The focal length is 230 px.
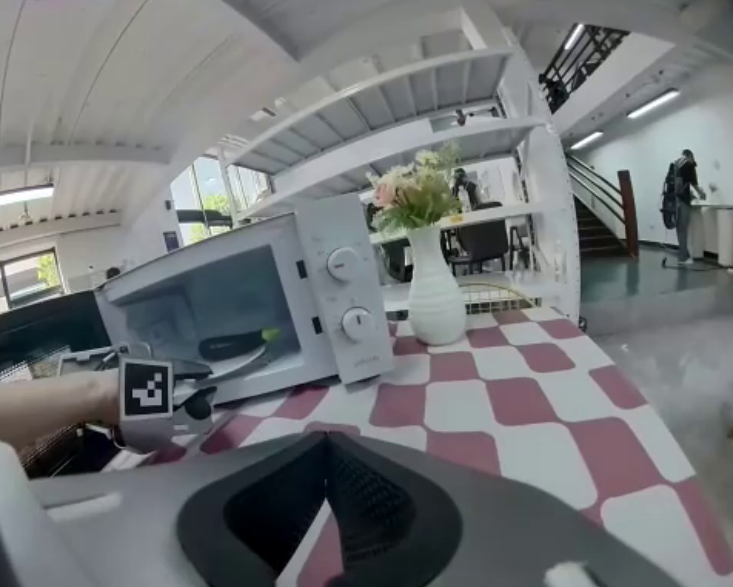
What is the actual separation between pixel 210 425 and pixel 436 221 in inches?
16.63

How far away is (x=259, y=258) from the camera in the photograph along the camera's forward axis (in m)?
0.292

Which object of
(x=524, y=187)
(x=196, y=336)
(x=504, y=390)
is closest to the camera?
(x=504, y=390)

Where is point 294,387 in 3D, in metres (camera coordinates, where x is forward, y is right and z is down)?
(0.341, -0.113, 0.151)

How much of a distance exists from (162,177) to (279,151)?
2.177 m

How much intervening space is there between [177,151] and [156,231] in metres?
1.890

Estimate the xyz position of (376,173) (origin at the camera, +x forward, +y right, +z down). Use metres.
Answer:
(1.421, 0.076, -0.760)

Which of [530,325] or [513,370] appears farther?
[530,325]

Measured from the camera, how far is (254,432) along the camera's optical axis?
0.790ft

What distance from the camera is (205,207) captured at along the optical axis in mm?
3972

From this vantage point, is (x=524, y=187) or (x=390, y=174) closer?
(x=390, y=174)

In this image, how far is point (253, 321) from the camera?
13.53 inches

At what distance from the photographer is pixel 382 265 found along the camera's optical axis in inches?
85.06

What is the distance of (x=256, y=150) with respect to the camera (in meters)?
1.405

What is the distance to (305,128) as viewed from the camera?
136.9 cm

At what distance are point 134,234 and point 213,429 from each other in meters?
4.531

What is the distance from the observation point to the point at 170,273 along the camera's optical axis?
0.250 m

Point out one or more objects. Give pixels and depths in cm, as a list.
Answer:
- vase [433,307]: 38.0 cm
